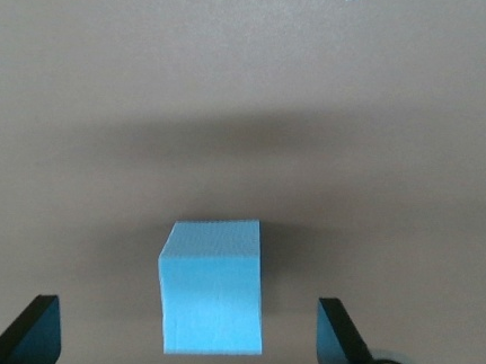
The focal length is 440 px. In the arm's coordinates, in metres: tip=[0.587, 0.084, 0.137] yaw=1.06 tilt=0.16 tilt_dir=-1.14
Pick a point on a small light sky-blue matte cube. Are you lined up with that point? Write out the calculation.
Small light sky-blue matte cube: pixel (212, 289)
Going straight down, the gripper lands at: (221, 188)
Error right in the picture ~ -0.001 m
Error up in the picture ~ -0.041 m
Picture right, in the arm's axes = (cos(yaw), sin(yaw)) = (cos(1.06), sin(1.06)) = (0.489, 0.872)
Picture up, in the arm's axes = (-sin(yaw), cos(yaw)) = (-0.872, 0.489)
Move = error right * picture right + error up * picture up = -0.001 * (0.489, 0.872) + (-0.041) * (-0.872, 0.489) = (0.035, -0.021) m
Goal = tip + move = (0.587, 0.084) + (0.035, -0.021) = (0.622, 0.063) m
Distance to move = sqrt(0.035**2 + (-0.021)**2) = 0.041 m
Lined up (within 0.02 m)? 0.041 >= 0.02, so no
